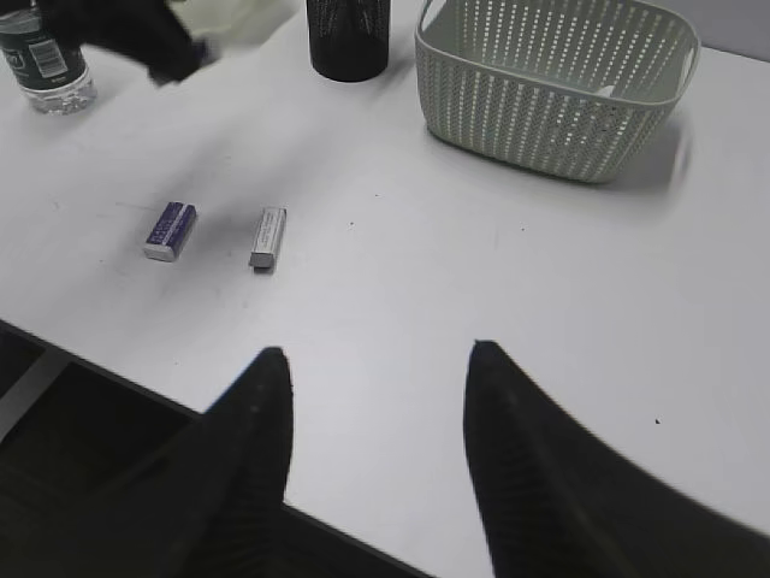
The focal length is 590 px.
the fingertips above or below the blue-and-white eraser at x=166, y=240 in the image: Below
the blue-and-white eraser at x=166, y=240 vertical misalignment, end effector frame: Down: 3.2 inches
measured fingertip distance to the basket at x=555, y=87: 13.5 inches
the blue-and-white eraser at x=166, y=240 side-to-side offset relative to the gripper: Left: 5.7 inches
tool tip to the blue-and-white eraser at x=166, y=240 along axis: 11.4 inches
